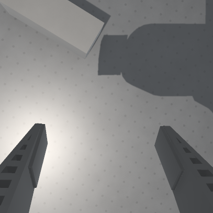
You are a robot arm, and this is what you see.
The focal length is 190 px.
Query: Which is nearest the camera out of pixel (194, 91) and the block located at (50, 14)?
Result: The block located at (50, 14) is nearer.
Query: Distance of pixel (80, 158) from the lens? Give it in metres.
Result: Close to 0.309 metres.
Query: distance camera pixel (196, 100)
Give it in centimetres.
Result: Its depth is about 33.5 centimetres.
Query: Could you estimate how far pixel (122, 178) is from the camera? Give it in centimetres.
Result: Maybe 32.4 centimetres.
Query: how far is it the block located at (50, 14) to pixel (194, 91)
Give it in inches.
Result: 10.3 inches
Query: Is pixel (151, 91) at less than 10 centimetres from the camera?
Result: no
